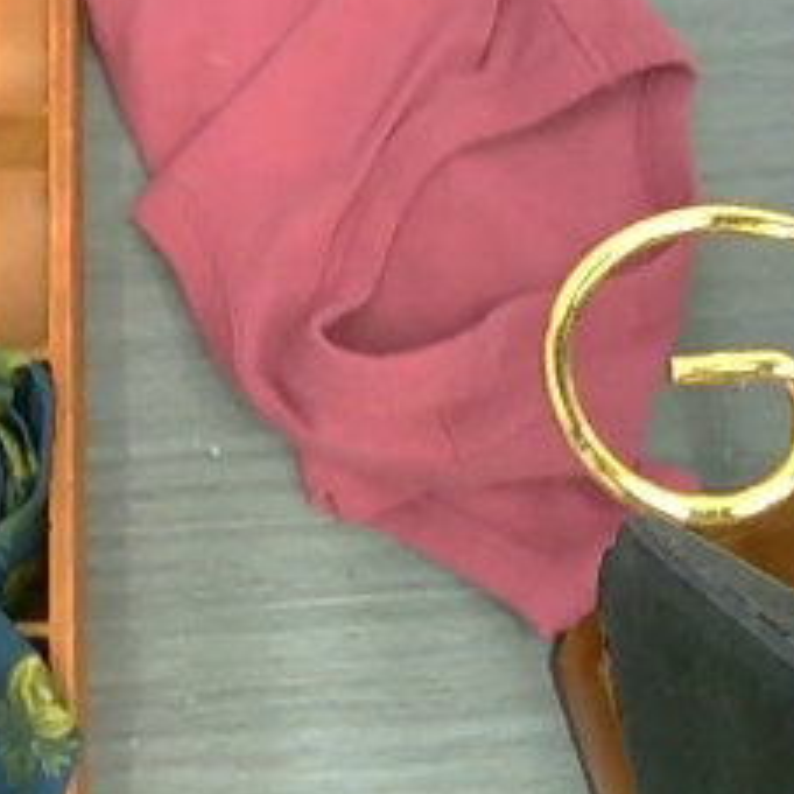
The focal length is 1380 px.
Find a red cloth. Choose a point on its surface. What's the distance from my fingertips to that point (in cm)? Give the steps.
Where the fingertips would meet: pixel (210, 526), depth ≈ 14.9 cm
Red cloth: pixel (407, 85), depth ≈ 46.9 cm
Ahead = object depth − fingertip depth = 46.9 − 14.9 = 32.0 cm
Right of the fingertips ≈ 6.2 cm
Down from the fingertips ≈ -11.4 cm
Straight-line distance = √(ahead² + right² + down²) = √(32.0² + 6.2² + (-11.4)²) = 34.5 cm
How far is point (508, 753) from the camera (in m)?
0.441
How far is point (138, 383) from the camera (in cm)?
47.5
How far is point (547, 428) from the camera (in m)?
0.446
